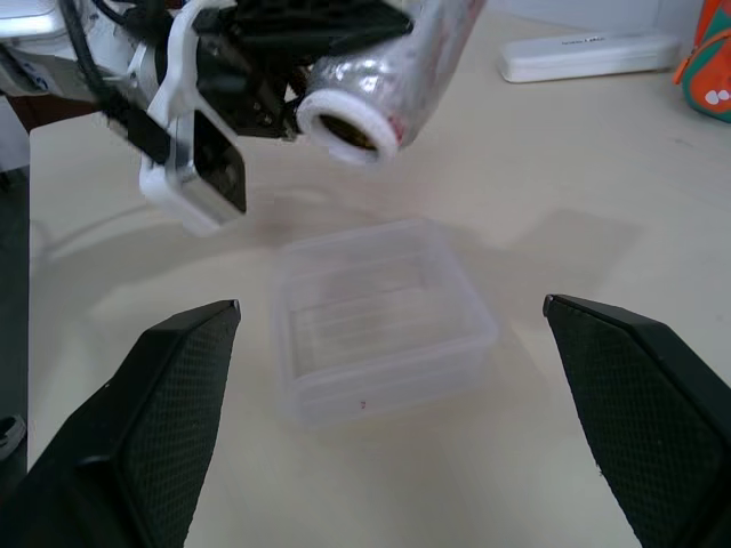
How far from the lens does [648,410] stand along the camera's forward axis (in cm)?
6.8

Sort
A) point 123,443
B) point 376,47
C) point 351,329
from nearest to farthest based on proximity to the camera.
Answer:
1. point 123,443
2. point 376,47
3. point 351,329

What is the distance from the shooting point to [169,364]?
0.068 meters

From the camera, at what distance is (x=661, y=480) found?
6.5 cm

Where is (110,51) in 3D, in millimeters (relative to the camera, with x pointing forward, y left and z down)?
(228, 127, -114)

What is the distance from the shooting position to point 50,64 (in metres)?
0.247

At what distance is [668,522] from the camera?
6.3 cm

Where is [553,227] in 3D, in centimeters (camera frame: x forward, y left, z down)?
(34.1, -14.8, -3.5)

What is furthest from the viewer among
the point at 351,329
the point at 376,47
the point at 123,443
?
the point at 351,329

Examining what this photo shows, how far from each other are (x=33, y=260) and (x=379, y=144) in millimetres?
356

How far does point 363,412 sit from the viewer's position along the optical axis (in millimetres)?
231

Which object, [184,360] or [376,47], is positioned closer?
[184,360]

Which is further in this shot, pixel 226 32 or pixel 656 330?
pixel 226 32

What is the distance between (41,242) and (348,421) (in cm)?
35.3

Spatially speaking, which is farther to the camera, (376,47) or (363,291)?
(363,291)

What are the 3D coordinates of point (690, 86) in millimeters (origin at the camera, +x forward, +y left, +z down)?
(447, -333, -188)

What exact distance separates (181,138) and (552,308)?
17.5 centimetres

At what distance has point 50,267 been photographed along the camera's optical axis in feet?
1.241

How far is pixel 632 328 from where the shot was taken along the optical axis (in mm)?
74

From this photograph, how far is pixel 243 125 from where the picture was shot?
23.7cm
